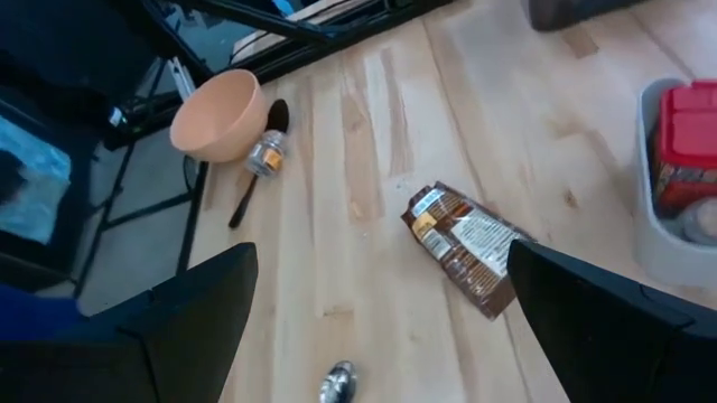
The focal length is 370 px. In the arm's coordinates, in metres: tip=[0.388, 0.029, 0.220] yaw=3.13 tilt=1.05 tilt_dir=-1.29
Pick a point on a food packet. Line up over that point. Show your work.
Food packet: pixel (462, 233)
Spot straight below the gripper: (504, 379)
Gap right in the picture: about -0.008 m
Gap up in the picture: about 0.118 m
Picture right, in the arm's axes = (cos(yaw), sin(yaw)) = (cos(3.13), sin(3.13)) = (-1.000, 0.012)
Picture up, in the arm's axes = (-sin(yaw), cos(yaw)) = (-0.012, -1.000)
Move = gap right * picture right + gap up * picture up = -0.008 * (-1.000, 0.012) + 0.118 * (-0.012, -1.000) = (0.007, -0.118) m
Target = tip + move = (0.388, 0.029) + (0.007, -0.118) = (0.395, -0.089) m
Length of the move = sqrt(0.007^2 + (-0.118)^2) = 0.118 m
Lined up to begin with (within 0.02 m)? 0.118 >= 0.02, so no
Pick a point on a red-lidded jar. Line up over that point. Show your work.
Red-lidded jar: pixel (686, 141)
Spot straight below the gripper: (504, 379)
Gap right in the picture: about 0.147 m
Gap up in the picture: about 0.112 m
Picture right, in the arm's axes = (cos(yaw), sin(yaw)) = (cos(3.13), sin(3.13)) = (-1.000, 0.012)
Picture up, in the arm's axes = (-sin(yaw), cos(yaw)) = (-0.012, -1.000)
Move = gap right * picture right + gap up * picture up = 0.147 * (-1.000, 0.012) + 0.112 * (-0.012, -1.000) = (-0.148, -0.110) m
Target = tip + move = (0.388, 0.029) + (-0.148, -0.110) = (0.240, -0.081) m
Length of the move = sqrt((-0.148)^2 + (-0.110)^2) = 0.184 m
Lined up to begin with (within 0.02 m)? 0.184 >= 0.02, so no
